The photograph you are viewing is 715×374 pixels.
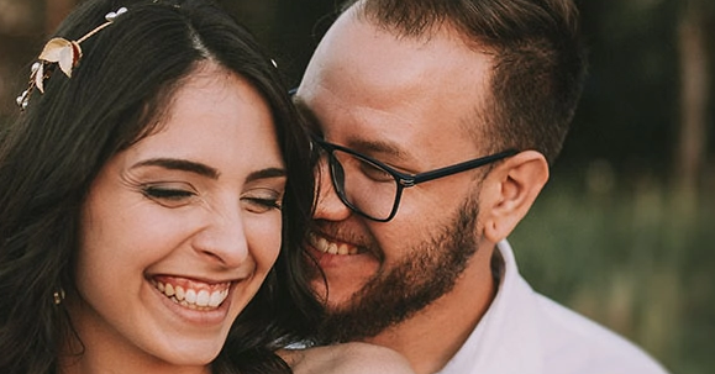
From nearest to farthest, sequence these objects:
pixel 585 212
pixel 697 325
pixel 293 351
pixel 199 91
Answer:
pixel 199 91 < pixel 293 351 < pixel 697 325 < pixel 585 212

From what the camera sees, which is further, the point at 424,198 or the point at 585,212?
the point at 585,212

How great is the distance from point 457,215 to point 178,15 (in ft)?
3.24

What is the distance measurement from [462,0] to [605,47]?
10.8 meters

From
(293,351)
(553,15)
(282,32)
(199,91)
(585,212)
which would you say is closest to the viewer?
(199,91)

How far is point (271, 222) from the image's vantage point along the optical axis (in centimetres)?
216

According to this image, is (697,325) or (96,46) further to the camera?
(697,325)

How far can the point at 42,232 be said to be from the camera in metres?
2.08

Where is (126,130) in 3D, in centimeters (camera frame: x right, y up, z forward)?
(-42, 10, 201)

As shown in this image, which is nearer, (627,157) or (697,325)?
(697,325)

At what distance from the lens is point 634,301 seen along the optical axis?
249 inches

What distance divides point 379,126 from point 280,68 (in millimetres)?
406

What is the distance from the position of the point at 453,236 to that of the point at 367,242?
231 millimetres

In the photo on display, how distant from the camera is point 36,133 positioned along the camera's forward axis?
2116 mm

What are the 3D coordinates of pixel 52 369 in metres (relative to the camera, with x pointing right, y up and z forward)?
(-0.65, -0.39, 2.34)

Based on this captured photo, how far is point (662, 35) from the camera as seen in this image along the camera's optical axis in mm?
12340

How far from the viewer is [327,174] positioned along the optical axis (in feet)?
8.76

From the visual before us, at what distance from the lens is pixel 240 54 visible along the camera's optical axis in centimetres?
214

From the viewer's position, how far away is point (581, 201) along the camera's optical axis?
834cm

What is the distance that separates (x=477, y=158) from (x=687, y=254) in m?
4.72

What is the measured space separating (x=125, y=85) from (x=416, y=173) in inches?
38.2

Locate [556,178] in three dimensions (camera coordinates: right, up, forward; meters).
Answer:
(1.95, 0.08, 11.00)

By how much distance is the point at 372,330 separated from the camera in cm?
284
